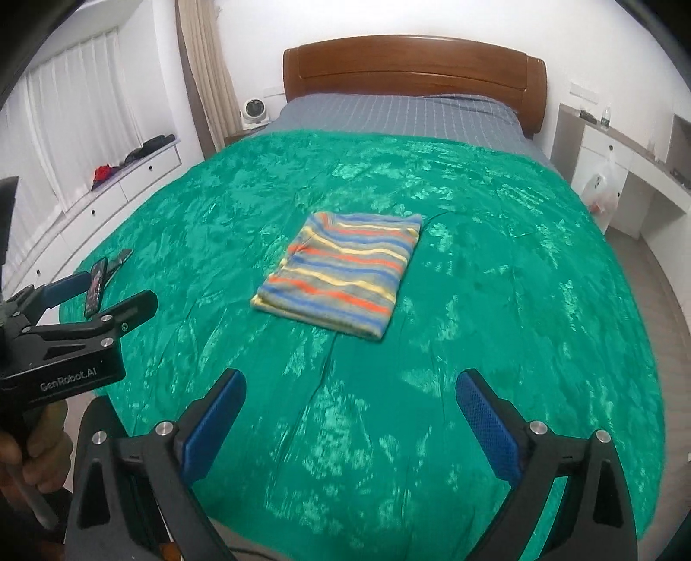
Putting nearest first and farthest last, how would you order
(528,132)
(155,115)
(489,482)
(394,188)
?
(489,482) → (394,188) → (528,132) → (155,115)

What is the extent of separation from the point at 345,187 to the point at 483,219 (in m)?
0.328

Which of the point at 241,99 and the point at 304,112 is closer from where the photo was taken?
the point at 304,112

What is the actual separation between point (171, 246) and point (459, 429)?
648 mm

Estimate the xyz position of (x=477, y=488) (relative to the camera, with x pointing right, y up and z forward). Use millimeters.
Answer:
(129, -193, 193)

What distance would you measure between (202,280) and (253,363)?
210mm

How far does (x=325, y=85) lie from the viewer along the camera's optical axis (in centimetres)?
144.3

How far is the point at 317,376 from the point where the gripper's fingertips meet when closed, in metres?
0.178

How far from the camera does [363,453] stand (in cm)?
23.3

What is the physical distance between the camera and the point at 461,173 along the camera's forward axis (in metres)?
0.652

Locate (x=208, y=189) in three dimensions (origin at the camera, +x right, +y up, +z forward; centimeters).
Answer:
(-44.0, 33.5, 70.5)

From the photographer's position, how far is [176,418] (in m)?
0.266

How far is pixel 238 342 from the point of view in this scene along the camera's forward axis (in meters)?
0.331

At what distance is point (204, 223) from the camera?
0.560m

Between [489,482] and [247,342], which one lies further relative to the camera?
[247,342]

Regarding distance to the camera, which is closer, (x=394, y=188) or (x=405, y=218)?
(x=405, y=218)

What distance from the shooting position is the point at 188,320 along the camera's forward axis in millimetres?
362

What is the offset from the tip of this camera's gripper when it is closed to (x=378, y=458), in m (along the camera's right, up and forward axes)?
(0.028, -0.124, 0.099)

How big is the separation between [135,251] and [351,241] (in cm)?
56.7

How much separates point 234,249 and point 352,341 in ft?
0.999

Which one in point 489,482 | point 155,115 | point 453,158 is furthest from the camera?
point 155,115

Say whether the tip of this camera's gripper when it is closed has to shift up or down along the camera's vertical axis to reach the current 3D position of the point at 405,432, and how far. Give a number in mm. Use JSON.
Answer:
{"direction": "down", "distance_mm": 102}

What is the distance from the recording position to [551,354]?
0.276m

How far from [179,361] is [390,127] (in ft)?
4.173

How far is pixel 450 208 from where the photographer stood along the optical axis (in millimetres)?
518

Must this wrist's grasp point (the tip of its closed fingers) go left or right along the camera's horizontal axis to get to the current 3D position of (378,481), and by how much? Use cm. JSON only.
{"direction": "right", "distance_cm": 2.8}

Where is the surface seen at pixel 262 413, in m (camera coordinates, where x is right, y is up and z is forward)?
(-0.097, -0.131, 0.267)
